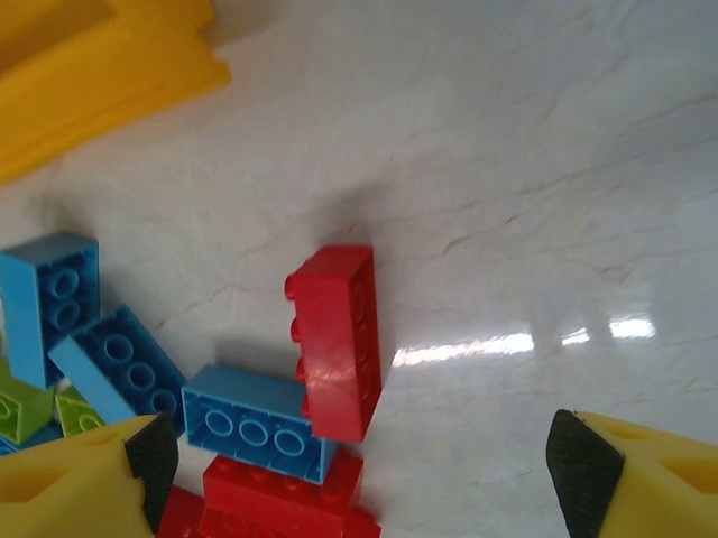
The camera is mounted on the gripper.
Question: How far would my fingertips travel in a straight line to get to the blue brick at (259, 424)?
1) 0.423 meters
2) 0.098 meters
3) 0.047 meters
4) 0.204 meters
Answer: 2

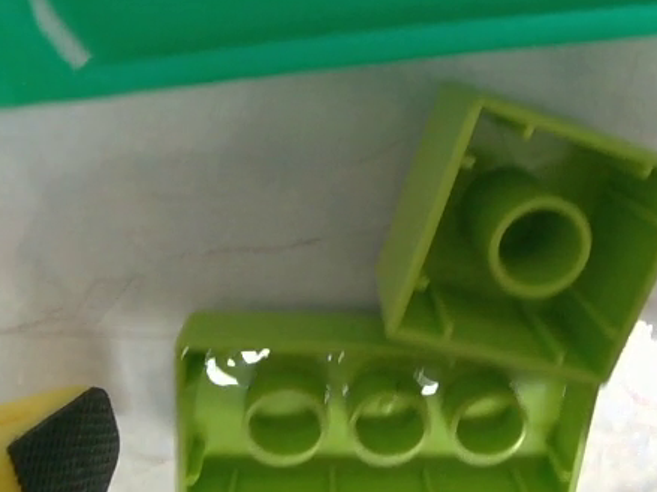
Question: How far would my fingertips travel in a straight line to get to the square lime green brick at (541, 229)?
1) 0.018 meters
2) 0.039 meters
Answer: 2

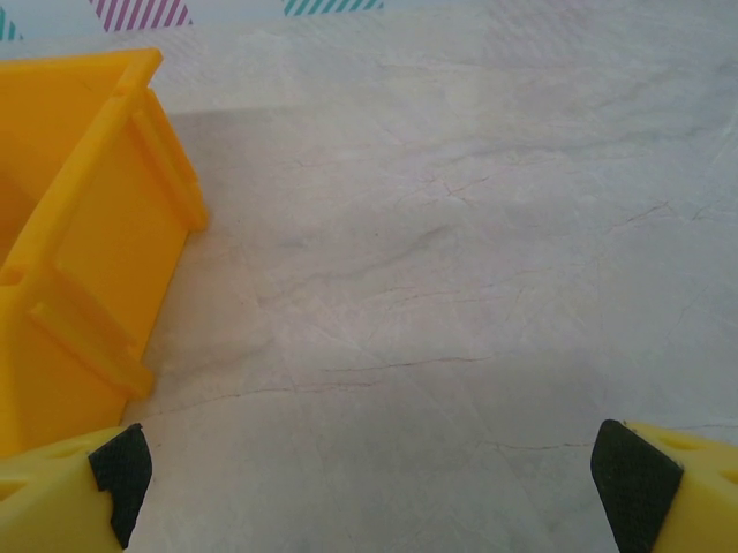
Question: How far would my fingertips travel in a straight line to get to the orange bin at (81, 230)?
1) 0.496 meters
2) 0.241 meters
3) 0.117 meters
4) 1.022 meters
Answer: 3

